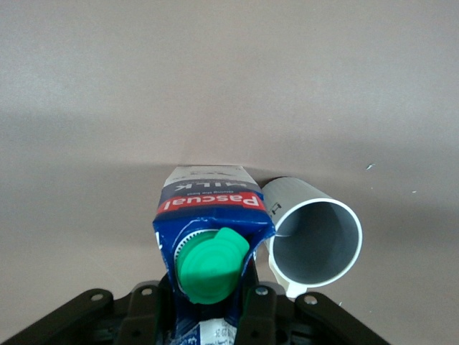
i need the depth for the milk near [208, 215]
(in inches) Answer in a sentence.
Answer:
The milk near [208, 215] lies at roughly 5.1 in from the camera.
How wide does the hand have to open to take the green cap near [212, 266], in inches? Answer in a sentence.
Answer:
The span of the green cap near [212, 266] from edge to edge is 1.1 in.
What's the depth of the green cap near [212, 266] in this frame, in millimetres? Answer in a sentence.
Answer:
Along the camera's viewing axis, the green cap near [212, 266] is 121 mm out.
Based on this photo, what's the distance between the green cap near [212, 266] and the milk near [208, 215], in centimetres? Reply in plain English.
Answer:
Straight-line distance, the green cap near [212, 266] to the milk near [208, 215]: 2.3 cm.
